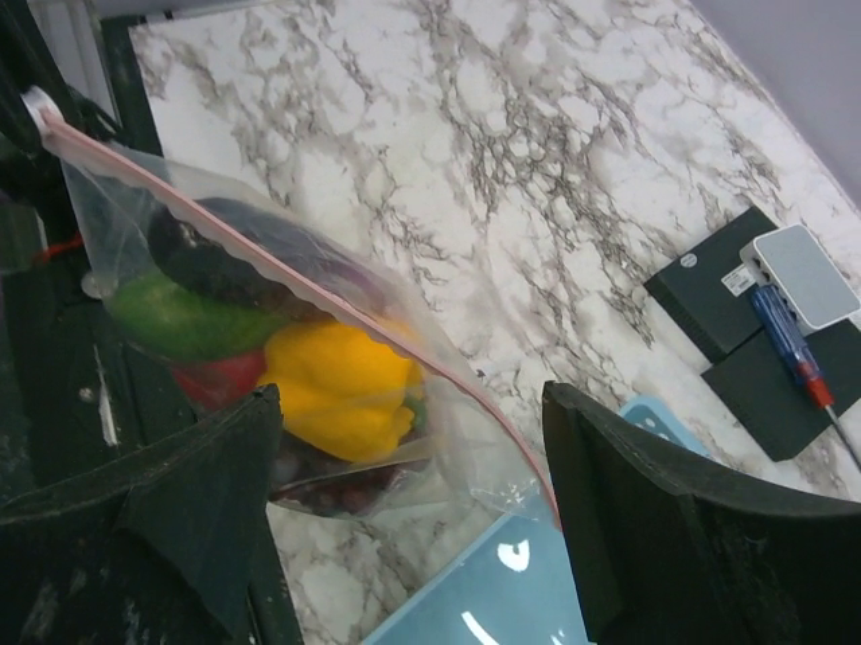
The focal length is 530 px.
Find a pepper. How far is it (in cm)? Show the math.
Location: (342, 382)
Opposite edges: (265, 345), (408, 430)
Apparent size = sqrt((408 - 265)**2 + (430 - 345)**2) = 166 px
Physical size ~ 8.6 cm
Depth = focal length * physical size / apparent size = 530 * 8.6 / 166 = 27.5 cm
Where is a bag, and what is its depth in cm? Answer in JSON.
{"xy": [222, 288], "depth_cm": 21.9}
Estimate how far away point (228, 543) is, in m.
0.108
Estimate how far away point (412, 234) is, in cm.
52.7
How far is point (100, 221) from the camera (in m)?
0.204
